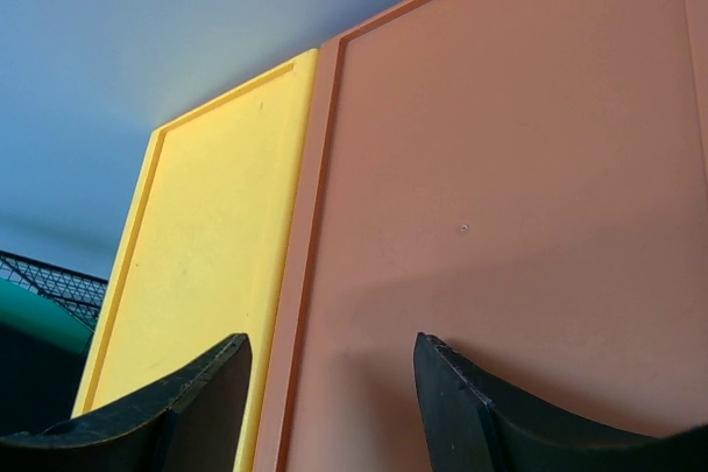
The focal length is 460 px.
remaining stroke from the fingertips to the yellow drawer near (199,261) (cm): 10
